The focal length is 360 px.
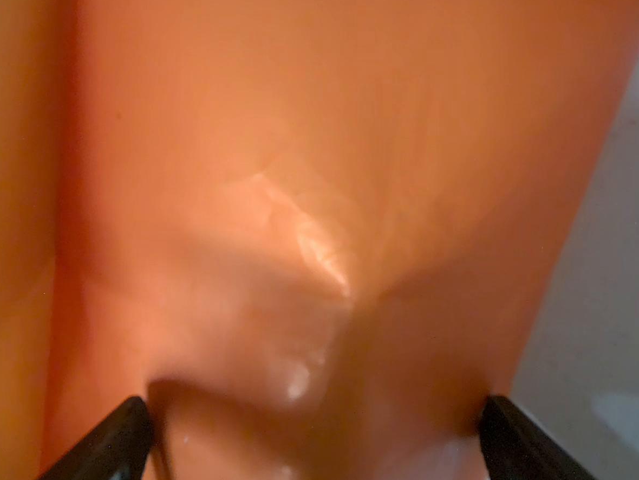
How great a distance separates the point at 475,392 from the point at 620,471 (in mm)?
35

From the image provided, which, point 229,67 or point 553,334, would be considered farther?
point 553,334

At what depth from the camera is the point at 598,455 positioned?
0.316 feet

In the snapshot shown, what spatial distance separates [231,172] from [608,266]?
96 mm

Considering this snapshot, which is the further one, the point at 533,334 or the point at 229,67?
the point at 533,334

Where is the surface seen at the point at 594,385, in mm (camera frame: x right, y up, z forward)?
(70, -34, 96)

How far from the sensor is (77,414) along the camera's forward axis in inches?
4.88

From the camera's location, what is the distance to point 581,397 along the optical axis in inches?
3.87

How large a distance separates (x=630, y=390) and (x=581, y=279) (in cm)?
2.6

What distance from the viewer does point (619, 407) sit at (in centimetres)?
9.3

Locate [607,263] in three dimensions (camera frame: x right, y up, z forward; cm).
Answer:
(7.3, -0.5, 9.3)

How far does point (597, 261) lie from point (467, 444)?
0.192 ft

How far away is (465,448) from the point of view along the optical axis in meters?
0.108

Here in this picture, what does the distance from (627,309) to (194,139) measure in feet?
0.361

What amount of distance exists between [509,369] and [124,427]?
0.341ft

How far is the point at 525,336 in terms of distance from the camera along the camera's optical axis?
0.352ft

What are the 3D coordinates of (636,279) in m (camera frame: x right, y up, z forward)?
(0.077, -0.009, 0.090)

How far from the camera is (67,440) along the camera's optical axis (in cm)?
13.1

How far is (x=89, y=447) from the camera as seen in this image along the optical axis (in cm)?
8.0

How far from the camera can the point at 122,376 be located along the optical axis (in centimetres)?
11.1
